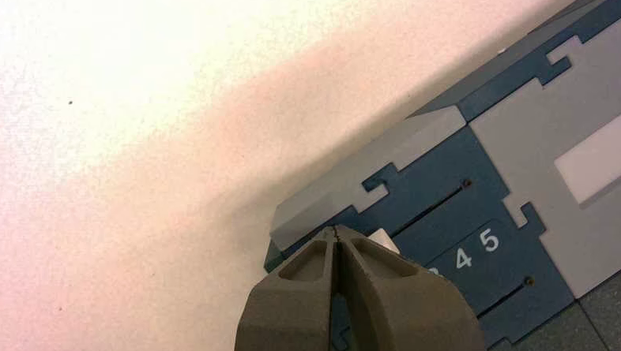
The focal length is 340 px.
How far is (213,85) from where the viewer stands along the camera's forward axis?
8.99 inches

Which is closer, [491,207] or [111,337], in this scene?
[491,207]

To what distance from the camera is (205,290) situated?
23.6cm

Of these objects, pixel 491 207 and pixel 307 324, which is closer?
pixel 307 324

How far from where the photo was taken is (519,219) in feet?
0.505

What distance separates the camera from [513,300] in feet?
0.511

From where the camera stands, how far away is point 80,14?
0.221 metres

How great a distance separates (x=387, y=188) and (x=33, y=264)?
0.790 feet

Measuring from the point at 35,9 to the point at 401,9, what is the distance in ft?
0.779

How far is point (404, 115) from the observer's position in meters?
0.236

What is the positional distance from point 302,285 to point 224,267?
0.545ft

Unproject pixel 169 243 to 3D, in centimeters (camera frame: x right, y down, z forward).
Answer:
(-9.6, 4.7, 23.3)

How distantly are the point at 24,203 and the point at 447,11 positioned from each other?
1.026ft

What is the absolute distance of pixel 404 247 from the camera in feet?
0.496

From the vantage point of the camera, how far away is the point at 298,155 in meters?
0.234

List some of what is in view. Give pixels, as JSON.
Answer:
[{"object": "knob", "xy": [383, 240]}]

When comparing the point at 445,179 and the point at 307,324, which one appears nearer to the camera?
the point at 307,324

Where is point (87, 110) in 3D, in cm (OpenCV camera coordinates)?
(-14.7, -4.3, 22.5)
